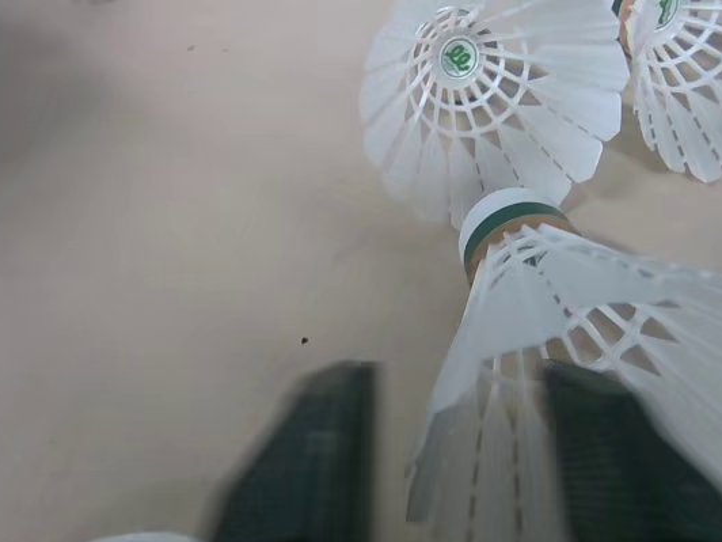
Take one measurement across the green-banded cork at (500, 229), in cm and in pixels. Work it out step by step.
True size ~ 2.5 cm
Endpoints: (458, 248), (554, 205)
Size in pixels = sqrt((554 - 458)**2 + (248 - 205)**2) = 105 px
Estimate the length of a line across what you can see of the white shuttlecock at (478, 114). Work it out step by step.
True size ~ 7.2 cm
Endpoints: (361, 114), (619, 114)
Size in pixels = 619 - 361 = 258 px
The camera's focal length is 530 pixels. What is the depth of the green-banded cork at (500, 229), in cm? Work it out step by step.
Depth = focal length * true size / size in pixels = 530 * 2.5 / 105 = 12.6 cm
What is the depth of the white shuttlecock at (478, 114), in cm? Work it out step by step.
Depth = focal length * true size / size in pixels = 530 * 7.2 / 258 = 14.8 cm
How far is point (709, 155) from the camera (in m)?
0.153
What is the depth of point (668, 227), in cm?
14.6
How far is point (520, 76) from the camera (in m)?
0.150
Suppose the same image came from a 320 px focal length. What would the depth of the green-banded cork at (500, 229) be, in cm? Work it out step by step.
Depth = focal length * true size / size in pixels = 320 * 2.5 / 105 = 7.6 cm
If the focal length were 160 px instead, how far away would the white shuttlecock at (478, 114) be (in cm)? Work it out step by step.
Depth = focal length * true size / size in pixels = 160 * 7.2 / 258 = 4.5 cm
